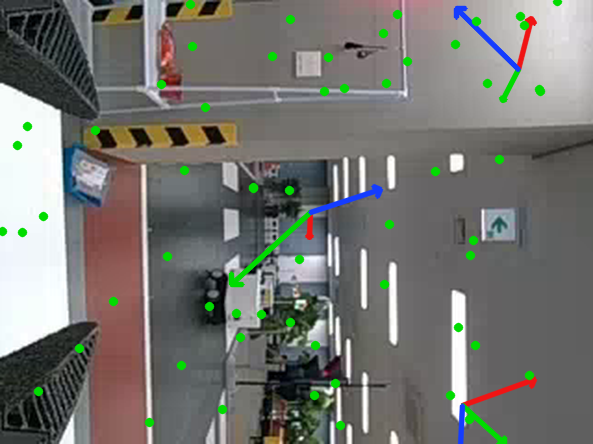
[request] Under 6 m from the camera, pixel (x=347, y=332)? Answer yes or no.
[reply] no
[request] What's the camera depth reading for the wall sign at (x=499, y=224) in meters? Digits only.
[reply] 2.93
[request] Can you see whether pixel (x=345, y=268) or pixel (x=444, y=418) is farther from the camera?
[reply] pixel (x=345, y=268)
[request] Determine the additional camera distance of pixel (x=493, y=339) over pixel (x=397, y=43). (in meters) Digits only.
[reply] 1.41
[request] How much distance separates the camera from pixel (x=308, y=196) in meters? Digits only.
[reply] 11.07
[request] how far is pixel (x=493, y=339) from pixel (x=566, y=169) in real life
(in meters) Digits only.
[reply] 1.53
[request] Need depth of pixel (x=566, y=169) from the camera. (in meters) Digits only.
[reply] 2.51
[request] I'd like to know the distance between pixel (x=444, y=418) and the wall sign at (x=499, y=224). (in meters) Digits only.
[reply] 2.58
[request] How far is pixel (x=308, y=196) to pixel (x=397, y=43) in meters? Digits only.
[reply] 9.11
